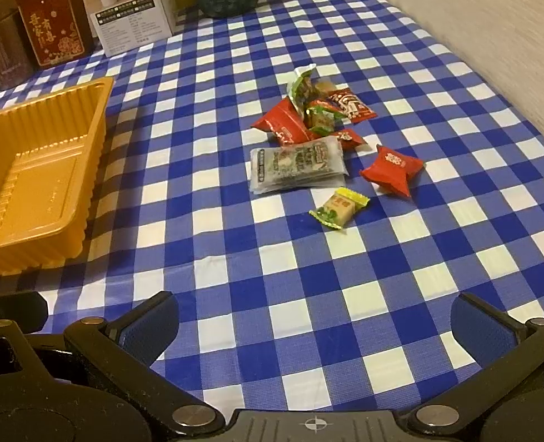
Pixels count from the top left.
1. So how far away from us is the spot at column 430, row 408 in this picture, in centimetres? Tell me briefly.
Looks like 5.8 cm.
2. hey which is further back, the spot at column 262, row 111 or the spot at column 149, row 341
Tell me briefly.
Farther: the spot at column 262, row 111
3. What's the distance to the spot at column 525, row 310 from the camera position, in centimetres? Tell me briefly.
Roughly 25.4 cm.
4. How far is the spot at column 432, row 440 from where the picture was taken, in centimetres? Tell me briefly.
It's 5.2 cm away.
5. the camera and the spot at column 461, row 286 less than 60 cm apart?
Yes.
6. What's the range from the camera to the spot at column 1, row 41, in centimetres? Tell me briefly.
Depth: 61.6 cm.
